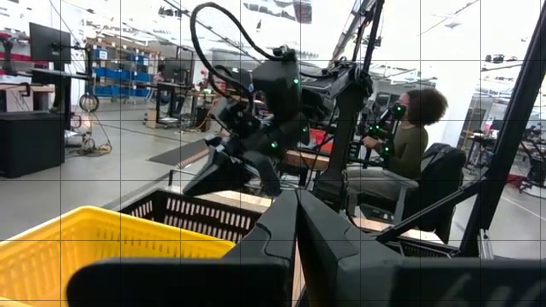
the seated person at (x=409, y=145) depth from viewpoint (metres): 1.90
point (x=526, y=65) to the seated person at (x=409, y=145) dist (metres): 1.35
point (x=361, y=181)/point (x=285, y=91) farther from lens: point (x=361, y=181)
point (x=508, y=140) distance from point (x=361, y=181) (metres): 1.52
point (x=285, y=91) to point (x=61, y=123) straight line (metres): 3.68
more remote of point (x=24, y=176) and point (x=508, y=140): point (x=24, y=176)
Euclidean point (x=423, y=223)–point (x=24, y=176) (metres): 3.49
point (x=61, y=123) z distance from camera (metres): 3.10
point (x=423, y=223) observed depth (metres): 0.71
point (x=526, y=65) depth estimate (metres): 0.60
